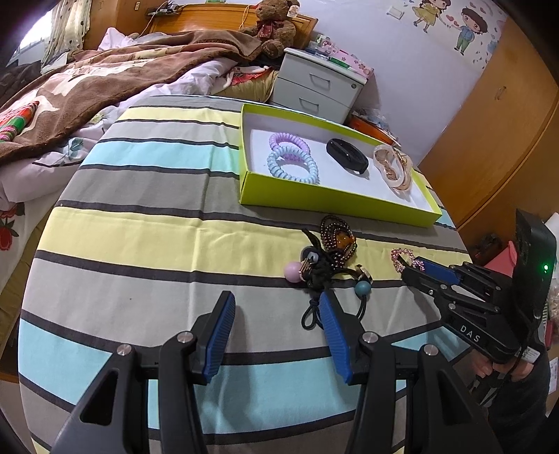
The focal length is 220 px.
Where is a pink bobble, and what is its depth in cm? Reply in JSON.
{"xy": [292, 270], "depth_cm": 14.6}
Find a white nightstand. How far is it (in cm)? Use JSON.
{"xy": [313, 86], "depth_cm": 79.6}
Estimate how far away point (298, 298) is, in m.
0.146
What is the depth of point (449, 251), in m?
0.255
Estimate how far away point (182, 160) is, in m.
0.187
